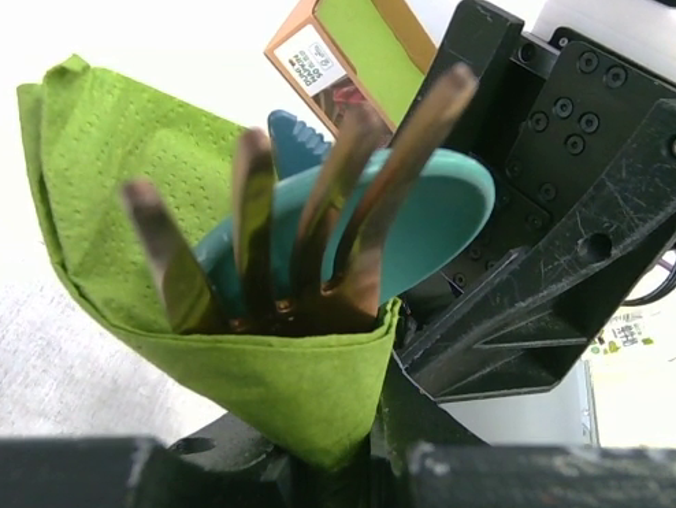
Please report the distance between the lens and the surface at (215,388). 7.0 cm
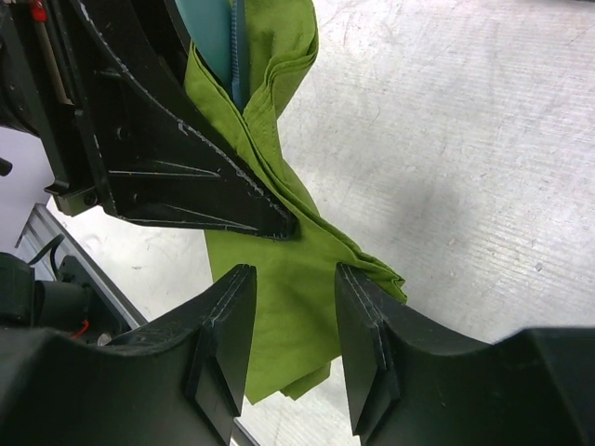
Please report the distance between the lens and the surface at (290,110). 37.3 cm
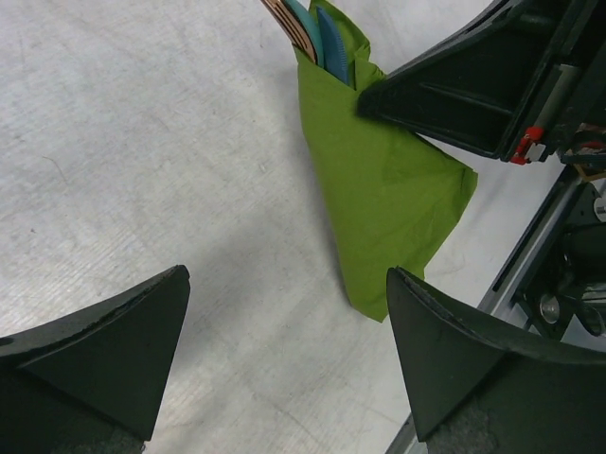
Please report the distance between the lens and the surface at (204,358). 23.1 cm
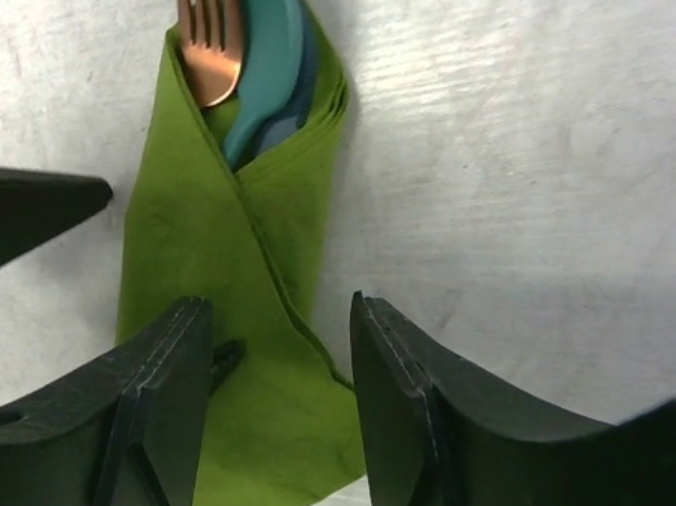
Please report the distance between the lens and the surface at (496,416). 7.4 cm
